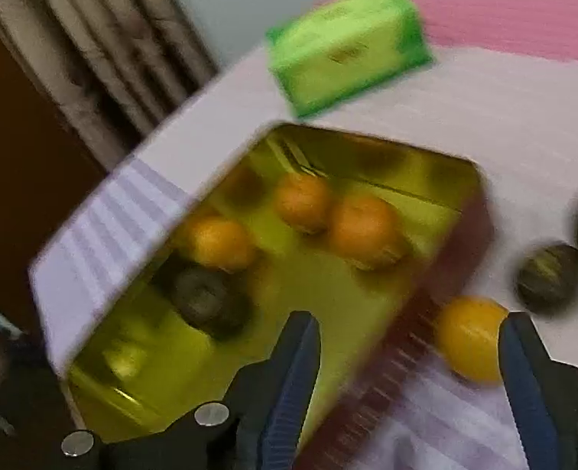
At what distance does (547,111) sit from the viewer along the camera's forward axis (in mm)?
275

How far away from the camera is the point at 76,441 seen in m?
0.08

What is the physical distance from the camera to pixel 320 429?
0.17m

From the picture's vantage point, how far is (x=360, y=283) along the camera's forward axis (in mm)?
267

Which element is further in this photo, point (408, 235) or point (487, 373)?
point (408, 235)

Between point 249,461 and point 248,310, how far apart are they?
224mm

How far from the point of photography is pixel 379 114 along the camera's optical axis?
363mm

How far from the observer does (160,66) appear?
1.17 meters

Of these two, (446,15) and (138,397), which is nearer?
(138,397)

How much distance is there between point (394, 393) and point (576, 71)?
0.26 metres

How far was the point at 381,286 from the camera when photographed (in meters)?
0.26

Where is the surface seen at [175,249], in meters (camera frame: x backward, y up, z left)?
(-0.312, -0.010, 0.077)

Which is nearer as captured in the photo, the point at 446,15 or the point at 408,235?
the point at 408,235

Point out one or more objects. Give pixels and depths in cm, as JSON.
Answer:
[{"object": "tray wall", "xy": [408, 323], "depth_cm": 19.3}]

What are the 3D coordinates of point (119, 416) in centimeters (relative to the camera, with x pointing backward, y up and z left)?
(-28.5, -11.9, 11.8)

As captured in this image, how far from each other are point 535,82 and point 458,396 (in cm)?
23.8

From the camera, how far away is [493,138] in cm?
28.5

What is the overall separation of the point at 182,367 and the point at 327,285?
0.363ft
